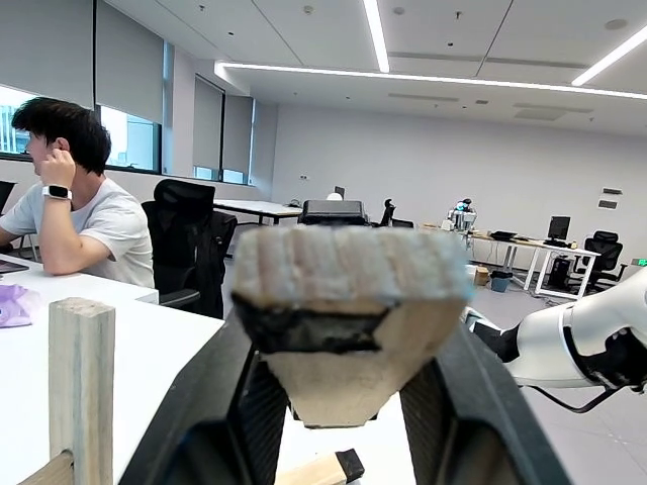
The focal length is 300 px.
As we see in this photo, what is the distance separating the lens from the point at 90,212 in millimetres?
932

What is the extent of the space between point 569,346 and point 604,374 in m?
0.03

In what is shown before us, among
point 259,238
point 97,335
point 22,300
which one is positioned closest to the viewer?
point 259,238

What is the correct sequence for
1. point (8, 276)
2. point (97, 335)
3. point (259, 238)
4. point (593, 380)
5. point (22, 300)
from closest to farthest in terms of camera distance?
point (259, 238) → point (97, 335) → point (593, 380) → point (22, 300) → point (8, 276)

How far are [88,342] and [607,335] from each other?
0.39 meters

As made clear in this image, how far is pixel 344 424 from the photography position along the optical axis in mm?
98

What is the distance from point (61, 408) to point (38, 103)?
103.4 centimetres

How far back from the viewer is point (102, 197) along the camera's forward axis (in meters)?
0.94

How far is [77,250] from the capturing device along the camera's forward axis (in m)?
0.83

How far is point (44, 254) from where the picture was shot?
0.79m

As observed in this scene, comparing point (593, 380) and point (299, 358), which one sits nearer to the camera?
point (299, 358)

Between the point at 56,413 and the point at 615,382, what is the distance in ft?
1.38

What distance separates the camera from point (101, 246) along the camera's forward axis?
886mm

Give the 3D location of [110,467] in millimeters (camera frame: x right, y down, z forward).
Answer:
(-153, 143, 211)

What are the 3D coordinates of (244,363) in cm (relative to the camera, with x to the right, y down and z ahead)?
(-1.7, 2.0, 6.1)

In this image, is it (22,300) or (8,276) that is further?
(8,276)

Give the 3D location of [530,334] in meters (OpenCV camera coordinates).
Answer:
(0.202, 0.075, 0.312)

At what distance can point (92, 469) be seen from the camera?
0.644 ft

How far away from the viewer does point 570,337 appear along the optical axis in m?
0.28

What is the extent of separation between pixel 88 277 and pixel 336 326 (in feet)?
3.37

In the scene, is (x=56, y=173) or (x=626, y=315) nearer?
(x=626, y=315)

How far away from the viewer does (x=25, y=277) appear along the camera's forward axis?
2.526 feet
